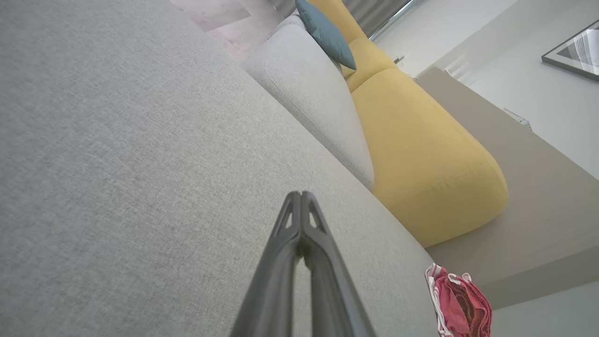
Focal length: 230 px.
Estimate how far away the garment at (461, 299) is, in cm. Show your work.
Actual span ≈ 9.2 cm
Edges: (434, 306), (483, 295)
Apparent span = √((483 - 434)² + (306 - 295)²) = 50 px
Depth = focal length × actual span / apparent span = 230 × 9.2 / 50 = 42.3 cm
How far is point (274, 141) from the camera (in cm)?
31.8
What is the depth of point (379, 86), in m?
1.37
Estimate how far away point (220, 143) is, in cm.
23.5
